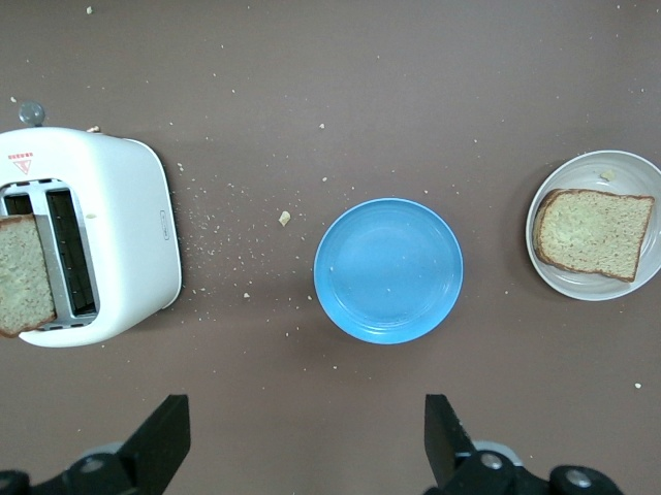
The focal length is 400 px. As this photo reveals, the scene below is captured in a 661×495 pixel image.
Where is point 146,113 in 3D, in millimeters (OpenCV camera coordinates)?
(-248, -183, 525)

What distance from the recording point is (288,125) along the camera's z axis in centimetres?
52.5

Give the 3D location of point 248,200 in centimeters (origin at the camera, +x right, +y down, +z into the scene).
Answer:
(-11.6, -7.0, 54.1)

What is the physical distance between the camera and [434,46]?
0.507m

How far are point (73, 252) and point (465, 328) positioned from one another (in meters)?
0.493

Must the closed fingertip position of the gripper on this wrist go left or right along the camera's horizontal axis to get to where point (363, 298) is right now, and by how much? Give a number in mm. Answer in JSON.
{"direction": "right", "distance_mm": 50}

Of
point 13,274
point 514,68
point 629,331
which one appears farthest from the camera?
point 629,331

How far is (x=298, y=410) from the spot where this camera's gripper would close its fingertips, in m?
0.458

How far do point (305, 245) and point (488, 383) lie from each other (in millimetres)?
330

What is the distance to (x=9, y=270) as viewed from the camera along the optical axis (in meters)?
0.357

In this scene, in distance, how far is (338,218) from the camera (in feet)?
1.779

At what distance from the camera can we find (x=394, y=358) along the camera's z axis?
0.572m

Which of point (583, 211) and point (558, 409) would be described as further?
point (558, 409)

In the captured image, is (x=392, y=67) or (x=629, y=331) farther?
(x=629, y=331)

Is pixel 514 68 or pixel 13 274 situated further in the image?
pixel 514 68

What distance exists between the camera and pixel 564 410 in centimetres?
58.1

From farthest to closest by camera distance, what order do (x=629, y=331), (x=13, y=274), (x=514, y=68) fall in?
(x=629, y=331), (x=514, y=68), (x=13, y=274)

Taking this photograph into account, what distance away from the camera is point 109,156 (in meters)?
0.408

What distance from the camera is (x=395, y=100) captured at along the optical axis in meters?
0.518

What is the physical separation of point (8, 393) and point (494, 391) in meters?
0.713

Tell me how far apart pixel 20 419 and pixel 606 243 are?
86.8cm

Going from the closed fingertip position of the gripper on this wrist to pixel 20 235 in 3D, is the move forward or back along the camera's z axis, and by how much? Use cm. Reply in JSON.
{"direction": "forward", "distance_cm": 20.6}

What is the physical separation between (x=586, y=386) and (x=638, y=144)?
0.342 m

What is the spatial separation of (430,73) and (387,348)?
1.229 feet

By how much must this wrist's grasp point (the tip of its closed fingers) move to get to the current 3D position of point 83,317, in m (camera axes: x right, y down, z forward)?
(-0.246, 0.004, 0.240)

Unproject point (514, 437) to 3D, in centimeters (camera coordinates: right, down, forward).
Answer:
(26.8, 27.6, 58.9)

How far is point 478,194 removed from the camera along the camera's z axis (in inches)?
21.07
